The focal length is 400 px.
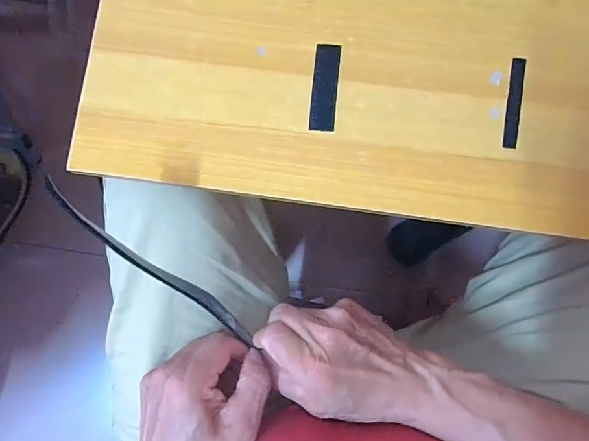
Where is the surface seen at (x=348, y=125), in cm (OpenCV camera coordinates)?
(4.1, -7.3, 30.5)

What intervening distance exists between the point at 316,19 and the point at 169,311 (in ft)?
0.858

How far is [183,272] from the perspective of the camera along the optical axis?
1.097ft

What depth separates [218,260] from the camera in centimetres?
34.5

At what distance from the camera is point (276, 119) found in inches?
12.26

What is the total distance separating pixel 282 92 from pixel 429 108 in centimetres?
11.5

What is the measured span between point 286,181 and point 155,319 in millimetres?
152

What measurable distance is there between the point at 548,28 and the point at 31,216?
3.055ft

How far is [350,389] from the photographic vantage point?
27.1cm

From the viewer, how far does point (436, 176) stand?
305mm

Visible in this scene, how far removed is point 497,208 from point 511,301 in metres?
0.152

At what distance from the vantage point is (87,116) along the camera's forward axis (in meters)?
0.312

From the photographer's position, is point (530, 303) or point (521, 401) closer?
point (521, 401)

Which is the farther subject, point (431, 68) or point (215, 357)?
point (431, 68)

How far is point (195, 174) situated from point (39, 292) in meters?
0.772

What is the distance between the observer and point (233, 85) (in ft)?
1.032

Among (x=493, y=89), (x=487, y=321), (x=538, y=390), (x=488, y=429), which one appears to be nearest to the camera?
(x=488, y=429)

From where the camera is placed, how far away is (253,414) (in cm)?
27.3

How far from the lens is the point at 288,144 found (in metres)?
0.308

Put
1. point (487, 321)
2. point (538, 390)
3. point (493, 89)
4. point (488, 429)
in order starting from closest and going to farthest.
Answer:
point (488, 429), point (493, 89), point (538, 390), point (487, 321)

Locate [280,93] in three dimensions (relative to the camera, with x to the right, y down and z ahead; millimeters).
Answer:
(-11, -100, 312)

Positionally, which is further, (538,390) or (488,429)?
(538,390)

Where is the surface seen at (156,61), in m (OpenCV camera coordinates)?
(-0.109, -0.126, 0.316)
